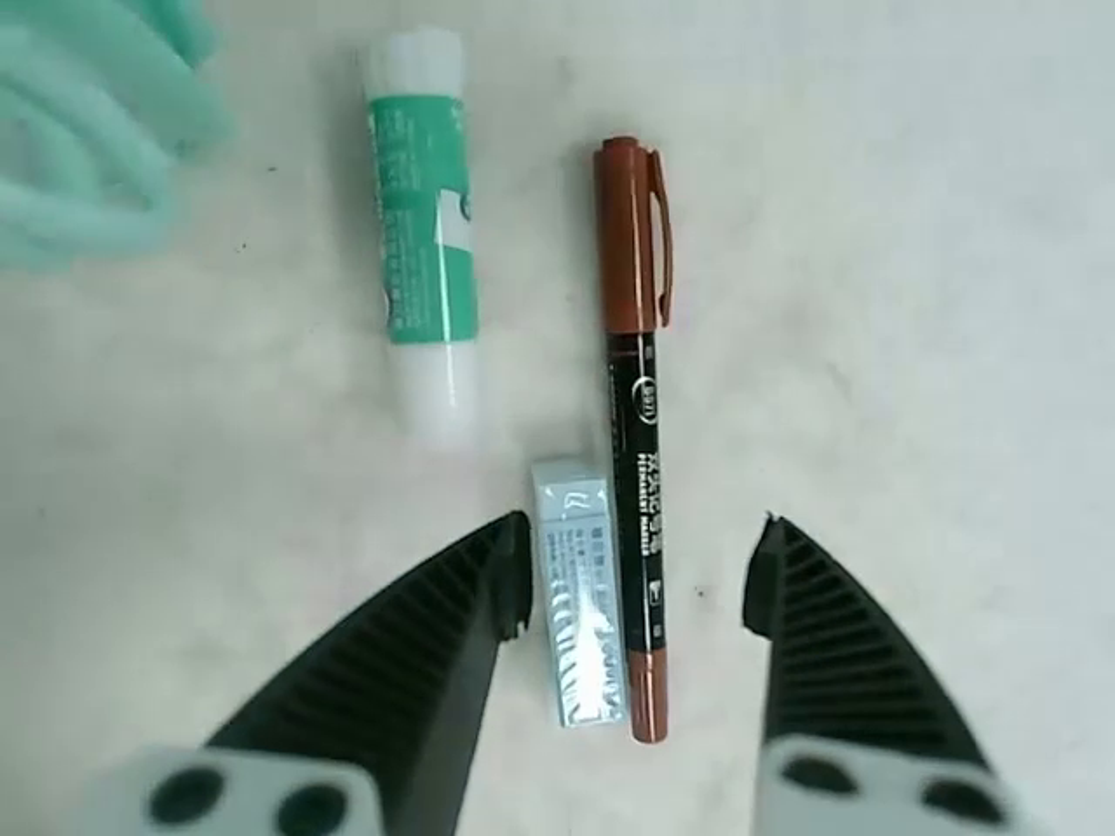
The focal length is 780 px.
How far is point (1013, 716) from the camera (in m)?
0.210
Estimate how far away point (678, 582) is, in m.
0.195
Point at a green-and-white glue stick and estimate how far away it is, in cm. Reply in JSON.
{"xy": [418, 262], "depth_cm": 16.0}
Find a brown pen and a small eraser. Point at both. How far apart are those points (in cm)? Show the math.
Brown pen: at (636, 418), depth ≈ 17.8 cm
Small eraser: at (574, 600), depth ≈ 17.7 cm
Offset in the image plane ≈ 4.3 cm
Depth offset = 17.8 - 17.7 = 0.1 cm
Distance = sqrt(offset in the image plane^2 + depth offset^2) = sqrt(4.3^2 + 0.1^2) = 4.3 cm
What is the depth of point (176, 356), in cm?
17.5
